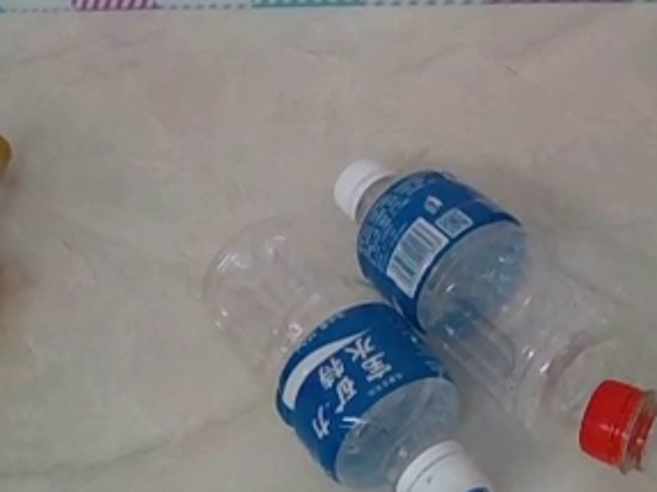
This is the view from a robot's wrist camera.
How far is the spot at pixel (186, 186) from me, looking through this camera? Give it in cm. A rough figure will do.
54

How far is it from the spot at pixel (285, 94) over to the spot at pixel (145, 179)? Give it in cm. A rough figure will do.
10

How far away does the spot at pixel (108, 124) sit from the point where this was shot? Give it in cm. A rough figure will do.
60

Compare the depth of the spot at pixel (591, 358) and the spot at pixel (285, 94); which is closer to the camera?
spot at pixel (591, 358)

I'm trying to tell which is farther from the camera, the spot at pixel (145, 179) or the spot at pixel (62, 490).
spot at pixel (145, 179)

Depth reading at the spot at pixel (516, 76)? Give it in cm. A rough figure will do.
50

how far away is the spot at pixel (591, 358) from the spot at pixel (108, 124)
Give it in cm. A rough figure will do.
38

